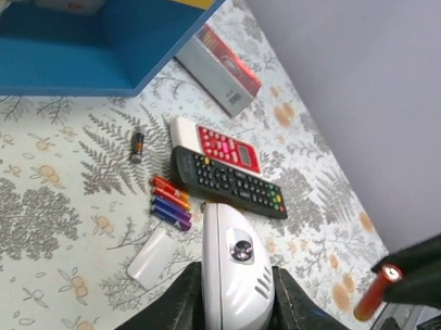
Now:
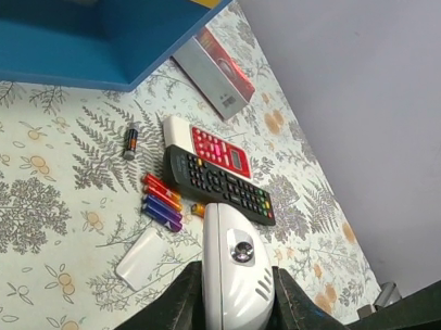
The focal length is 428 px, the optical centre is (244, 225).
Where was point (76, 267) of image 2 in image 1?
[88, 270]
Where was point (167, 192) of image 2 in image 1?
[176, 192]
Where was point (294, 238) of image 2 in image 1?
[308, 230]
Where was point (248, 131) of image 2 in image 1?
[257, 126]
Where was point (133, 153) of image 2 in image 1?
[139, 156]
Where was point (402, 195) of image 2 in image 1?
[419, 181]
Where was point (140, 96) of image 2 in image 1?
[146, 99]
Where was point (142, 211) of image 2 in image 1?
[151, 212]
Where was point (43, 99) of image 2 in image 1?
[50, 110]
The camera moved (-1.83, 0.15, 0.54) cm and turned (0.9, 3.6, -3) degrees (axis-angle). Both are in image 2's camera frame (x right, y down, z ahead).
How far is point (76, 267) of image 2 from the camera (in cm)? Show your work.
Match in image 1: (88, 270)
Lens distortion: small
Corrected for the turn = (88, 270) rotated by (-0.9, -3.6, 3) degrees = (54, 269)
Parallax in x = 54 - 76 = -22 px
Pixels from centre = 54 - 244 = -190 px
Depth = (focal length * move right - pixels from centre * move ahead) / parallax = (428 * (-1.83) - (-190) * 0.54) / (-22) = (-783.24 - (-102.6)) / (-22) = -680.64 / (-22) = 30.9 cm
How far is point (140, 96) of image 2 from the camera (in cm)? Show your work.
Match in image 1: (146, 99)
Lens distortion: small
Corrected for the turn = (146, 99) rotated by (-0.9, -3.6, 3) degrees = (124, 99)
Parallax in x = 124 - 140 = -16 px
Pixels from centre = 124 - 244 = -120 px
Depth = (focal length * move right - pixels from centre * move ahead) / parallax = (428 * (-1.83) - (-120) * 0.54) / (-16) = (-783.24 - (-64.8)) / (-16) = -718.44 / (-16) = 44.9 cm
